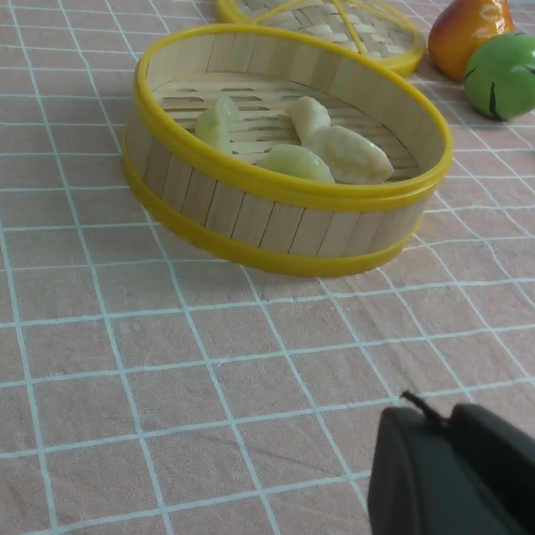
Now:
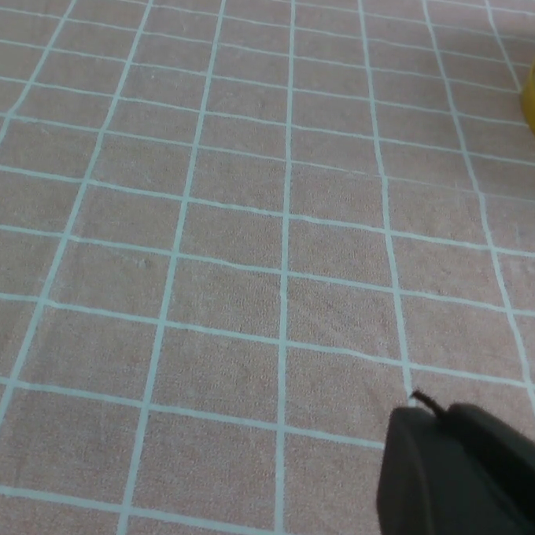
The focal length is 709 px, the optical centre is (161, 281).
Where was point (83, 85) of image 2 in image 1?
out of view
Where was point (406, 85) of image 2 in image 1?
[22, 166]
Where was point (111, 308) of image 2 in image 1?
out of view
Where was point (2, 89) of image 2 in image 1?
out of view
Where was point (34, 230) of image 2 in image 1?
out of view
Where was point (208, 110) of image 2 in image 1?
out of view
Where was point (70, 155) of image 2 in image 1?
out of view
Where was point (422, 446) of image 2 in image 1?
on the gripper
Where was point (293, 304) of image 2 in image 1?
out of view
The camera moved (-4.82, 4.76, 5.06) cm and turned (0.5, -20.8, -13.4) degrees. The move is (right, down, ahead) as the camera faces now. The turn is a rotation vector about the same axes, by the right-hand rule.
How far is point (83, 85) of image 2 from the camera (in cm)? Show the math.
Same point in image 1: out of view, so can't triangulate
Estimated depth ≈ 39.5 cm
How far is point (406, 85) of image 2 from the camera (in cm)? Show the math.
Same point in image 1: (22, 166)
Lens distortion: small
Without the rotation = (22, 166) rotated by (-0.5, 20.8, 13.4) degrees = (310, 173)
Parallax in x = 310 − 406 = -96 px
Pixels from centre = 310 − 161 = 149 px
Depth = (focal length × move right − pixels from centre × move ahead) ÷ parallax = (709 × (-4.82) − 149 × 5.06) ÷ (-96) = (-3417.38 − 753.94) ÷ (-96) = -4171.32 ÷ (-96) = 43.5 cm
